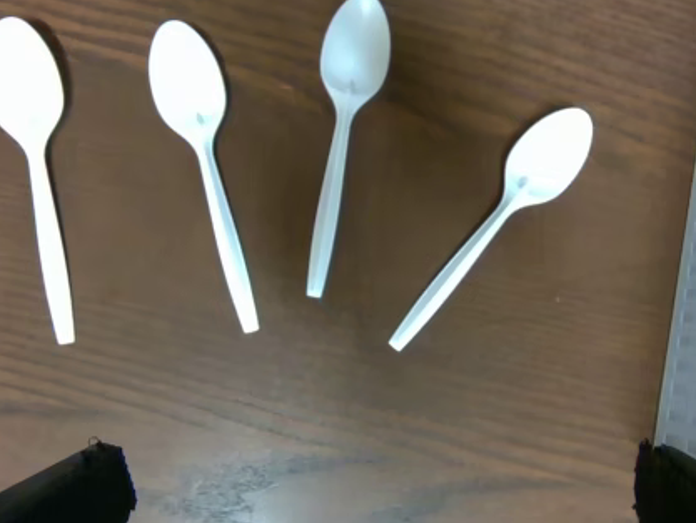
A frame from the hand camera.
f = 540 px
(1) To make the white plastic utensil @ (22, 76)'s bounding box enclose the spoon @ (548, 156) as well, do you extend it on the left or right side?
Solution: right
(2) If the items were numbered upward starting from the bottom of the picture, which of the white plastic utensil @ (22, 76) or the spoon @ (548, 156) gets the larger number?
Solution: the white plastic utensil
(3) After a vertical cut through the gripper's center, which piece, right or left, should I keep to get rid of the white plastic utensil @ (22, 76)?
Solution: right
